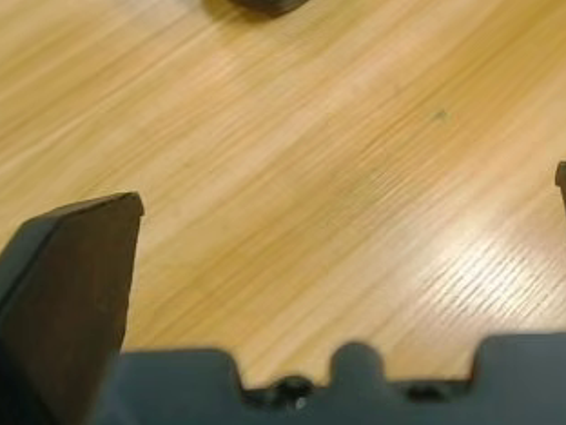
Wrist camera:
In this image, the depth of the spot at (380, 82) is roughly 34.5 centimeters.
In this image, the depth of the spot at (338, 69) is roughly 34.8 centimeters.
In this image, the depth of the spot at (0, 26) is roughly 35.7 centimeters.
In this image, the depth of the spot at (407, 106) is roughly 33.9 centimeters.
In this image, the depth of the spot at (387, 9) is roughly 36.3 centimeters.
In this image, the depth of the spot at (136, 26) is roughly 35.7 centimeters.
